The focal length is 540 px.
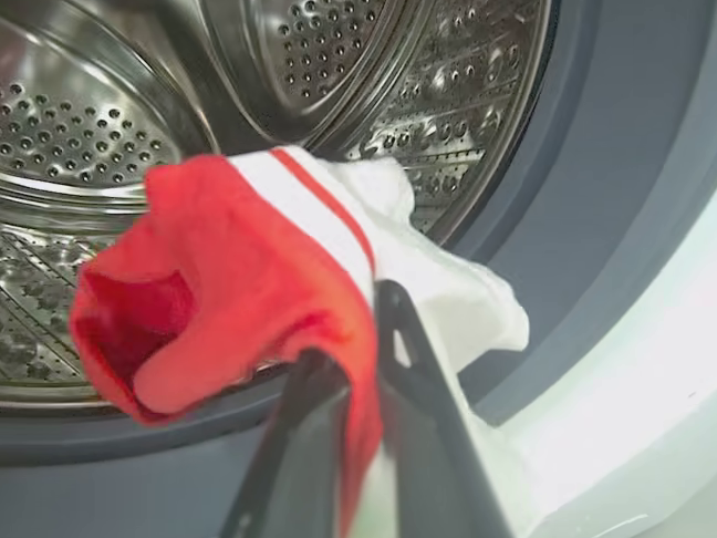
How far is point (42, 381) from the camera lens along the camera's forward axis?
247mm

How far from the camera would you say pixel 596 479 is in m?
0.27

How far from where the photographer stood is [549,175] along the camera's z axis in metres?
0.24

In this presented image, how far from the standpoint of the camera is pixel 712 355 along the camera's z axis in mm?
230

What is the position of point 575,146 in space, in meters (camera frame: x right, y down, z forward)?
(0.093, -0.052, 0.229)

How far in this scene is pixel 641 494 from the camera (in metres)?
0.28

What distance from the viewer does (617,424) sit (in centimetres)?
25.5

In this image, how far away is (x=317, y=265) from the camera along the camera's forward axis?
100 millimetres

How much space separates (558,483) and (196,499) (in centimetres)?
17.8

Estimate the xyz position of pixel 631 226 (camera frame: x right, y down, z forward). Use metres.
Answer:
(0.101, -0.016, 0.198)

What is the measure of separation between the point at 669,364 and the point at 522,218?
9.0 centimetres

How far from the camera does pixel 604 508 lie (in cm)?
28.2

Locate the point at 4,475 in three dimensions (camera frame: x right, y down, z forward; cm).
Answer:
(-12.9, 7.5, 19.9)

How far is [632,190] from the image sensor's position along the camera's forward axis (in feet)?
0.65
